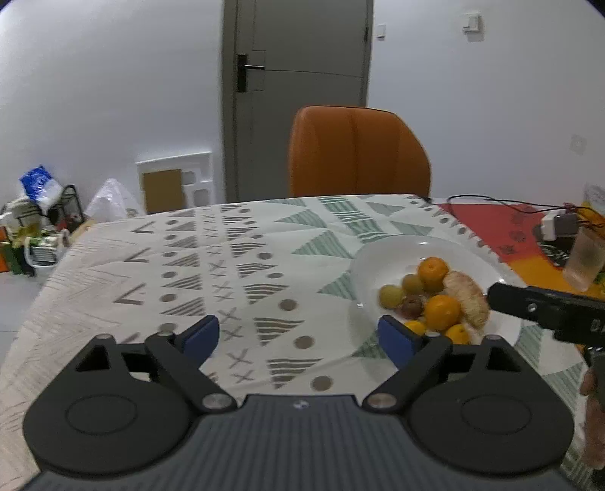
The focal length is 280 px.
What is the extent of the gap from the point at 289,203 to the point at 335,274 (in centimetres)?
21.2

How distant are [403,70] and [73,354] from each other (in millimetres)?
1629

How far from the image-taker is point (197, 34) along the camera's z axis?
111.3 cm

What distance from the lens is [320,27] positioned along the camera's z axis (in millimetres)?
1252

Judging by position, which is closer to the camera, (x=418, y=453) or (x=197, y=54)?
(x=418, y=453)

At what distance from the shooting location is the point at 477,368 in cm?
6.7

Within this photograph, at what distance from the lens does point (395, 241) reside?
34.4 centimetres

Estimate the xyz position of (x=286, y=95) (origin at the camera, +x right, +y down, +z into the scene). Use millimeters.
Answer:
(-83, -911, 1451)

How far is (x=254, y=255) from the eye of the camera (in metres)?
0.362

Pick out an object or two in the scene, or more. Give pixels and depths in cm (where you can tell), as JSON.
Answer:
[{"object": "charger", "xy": [558, 223]}, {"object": "orange chair", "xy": [357, 151], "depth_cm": 78.9}, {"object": "plastic cup", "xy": [584, 259]}]

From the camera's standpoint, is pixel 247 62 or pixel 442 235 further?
pixel 247 62

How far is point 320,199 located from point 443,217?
236 millimetres

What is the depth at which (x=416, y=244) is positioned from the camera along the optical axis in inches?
13.63

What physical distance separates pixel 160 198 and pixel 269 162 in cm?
69.4

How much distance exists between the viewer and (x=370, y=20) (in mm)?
1266

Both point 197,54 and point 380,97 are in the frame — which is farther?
point 380,97

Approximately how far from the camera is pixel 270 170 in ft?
5.497

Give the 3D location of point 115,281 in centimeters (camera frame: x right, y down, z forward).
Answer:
(-23.9, 3.7, 30.5)
